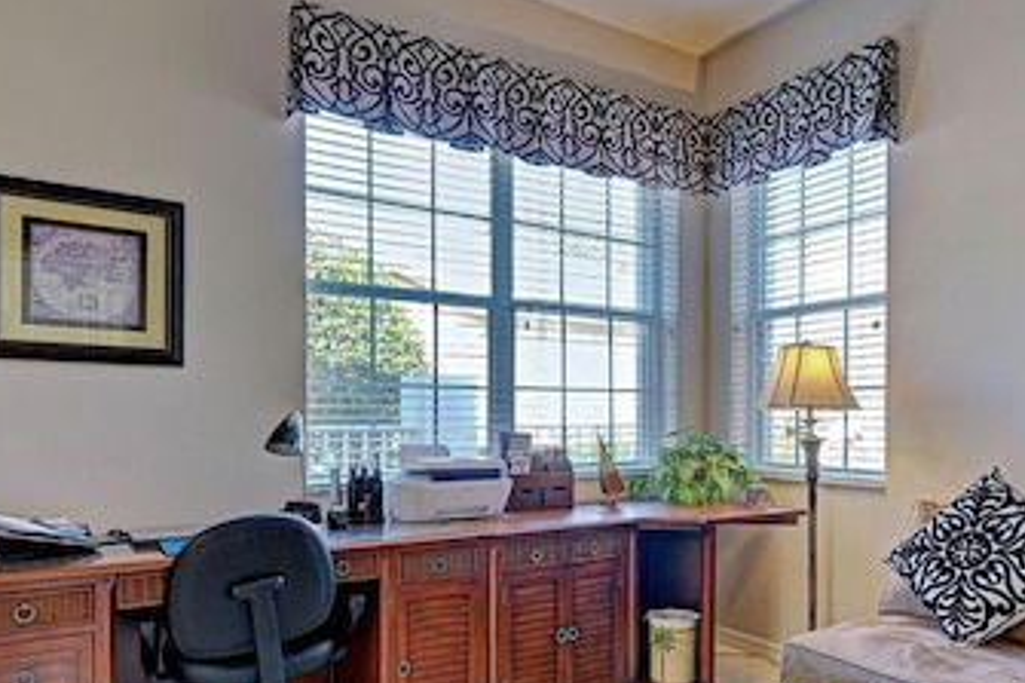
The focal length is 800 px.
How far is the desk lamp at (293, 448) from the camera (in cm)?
266.8
